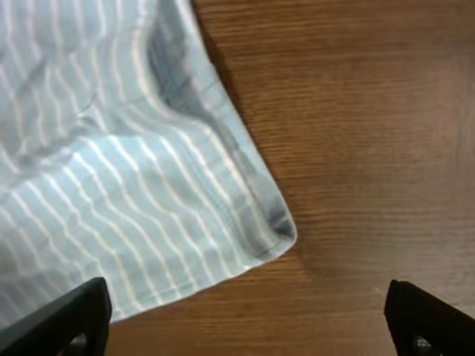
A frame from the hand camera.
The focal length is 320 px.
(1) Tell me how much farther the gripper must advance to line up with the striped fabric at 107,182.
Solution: 0.070 metres
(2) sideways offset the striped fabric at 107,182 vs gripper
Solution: Left 0.073 metres
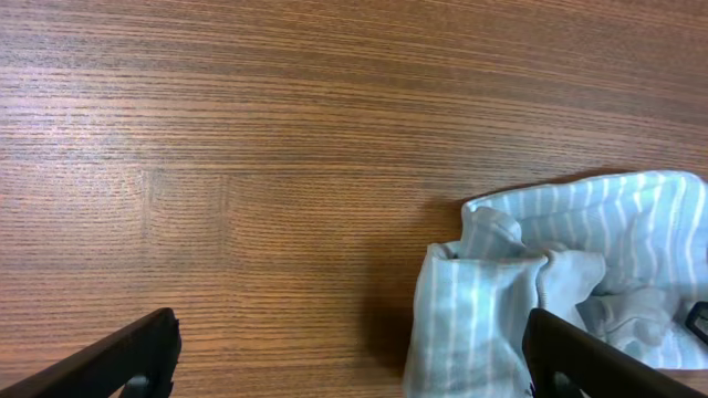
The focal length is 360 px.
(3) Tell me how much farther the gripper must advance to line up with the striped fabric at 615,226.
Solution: 0.113 metres
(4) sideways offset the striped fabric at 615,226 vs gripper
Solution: Right 0.156 metres
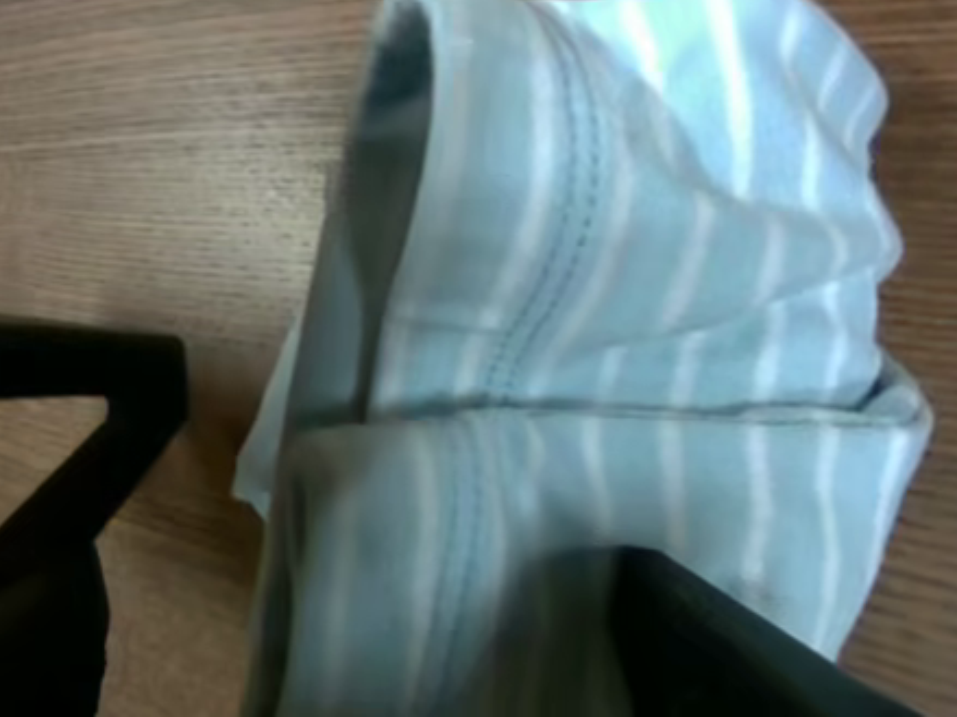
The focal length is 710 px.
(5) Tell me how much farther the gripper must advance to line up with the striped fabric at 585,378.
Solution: 0.011 metres
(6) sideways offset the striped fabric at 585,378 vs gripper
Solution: Right 0.028 metres
